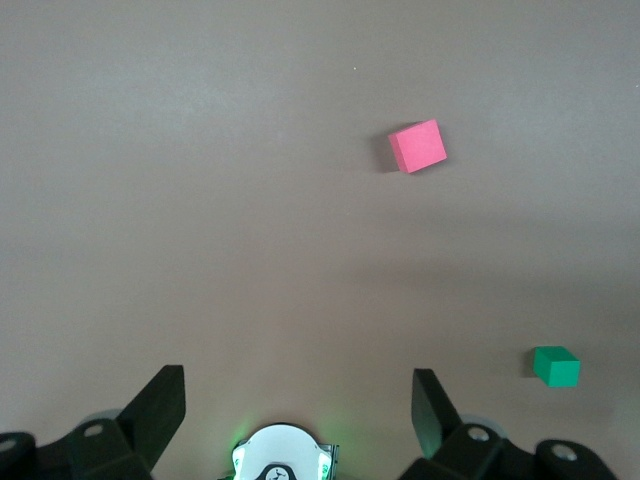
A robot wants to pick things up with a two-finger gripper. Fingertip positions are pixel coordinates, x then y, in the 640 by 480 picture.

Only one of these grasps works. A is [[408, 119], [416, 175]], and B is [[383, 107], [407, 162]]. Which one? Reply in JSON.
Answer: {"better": "A", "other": "finger_hits_object"}

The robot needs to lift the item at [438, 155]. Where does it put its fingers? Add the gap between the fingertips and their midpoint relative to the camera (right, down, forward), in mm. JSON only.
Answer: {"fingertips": [[408, 122], [422, 170]], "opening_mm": 74, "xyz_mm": [139, -147, 581]}

